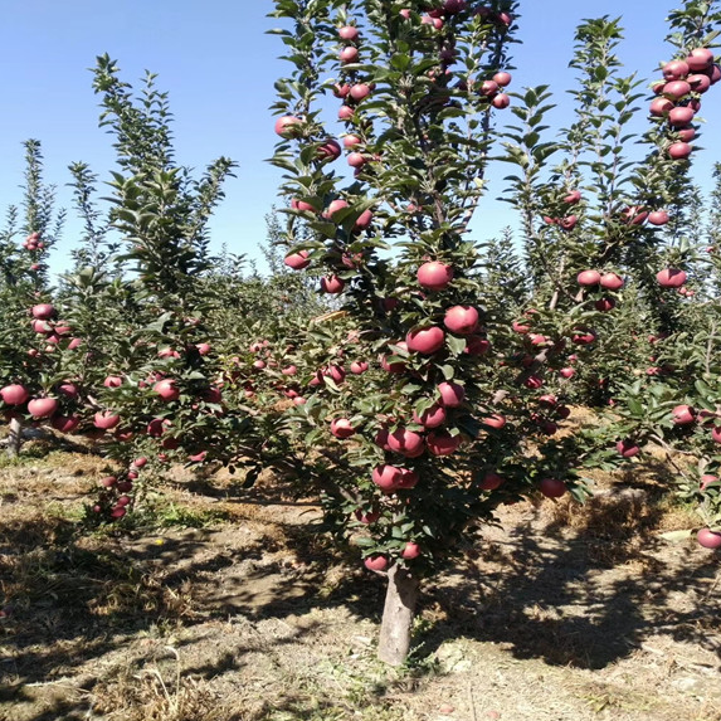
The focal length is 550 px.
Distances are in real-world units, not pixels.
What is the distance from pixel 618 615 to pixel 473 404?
159 inches

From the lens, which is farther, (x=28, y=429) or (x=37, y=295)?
(x=28, y=429)

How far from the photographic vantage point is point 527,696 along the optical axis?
4440 mm

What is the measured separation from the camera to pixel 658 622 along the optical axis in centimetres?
591

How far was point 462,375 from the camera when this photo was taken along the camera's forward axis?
3587mm

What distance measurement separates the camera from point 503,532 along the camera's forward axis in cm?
809

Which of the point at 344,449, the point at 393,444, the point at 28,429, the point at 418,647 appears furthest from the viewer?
the point at 28,429

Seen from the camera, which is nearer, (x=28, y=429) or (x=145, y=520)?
(x=145, y=520)

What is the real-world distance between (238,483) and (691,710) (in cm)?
705

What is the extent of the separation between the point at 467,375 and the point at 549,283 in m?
2.46

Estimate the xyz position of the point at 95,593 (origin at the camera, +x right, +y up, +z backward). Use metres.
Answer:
(-2.72, -2.38, -5.61)

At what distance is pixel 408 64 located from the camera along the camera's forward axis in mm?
3296

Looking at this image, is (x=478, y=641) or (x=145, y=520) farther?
(x=145, y=520)

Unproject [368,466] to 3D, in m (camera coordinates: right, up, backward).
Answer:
(0.07, -1.00, -5.20)

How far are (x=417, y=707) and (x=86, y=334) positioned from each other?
3.78 m

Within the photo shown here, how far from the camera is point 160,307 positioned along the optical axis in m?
3.97

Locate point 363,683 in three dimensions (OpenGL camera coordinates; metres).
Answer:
(0.02, -2.63, -4.47)

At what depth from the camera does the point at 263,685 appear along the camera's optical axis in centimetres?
436

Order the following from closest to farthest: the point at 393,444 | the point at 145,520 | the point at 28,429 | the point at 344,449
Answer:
1. the point at 393,444
2. the point at 145,520
3. the point at 344,449
4. the point at 28,429

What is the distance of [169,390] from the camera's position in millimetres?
3799

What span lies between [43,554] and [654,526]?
27.2 feet

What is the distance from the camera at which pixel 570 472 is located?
4.17 metres

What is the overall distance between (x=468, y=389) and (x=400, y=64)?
80.4 inches
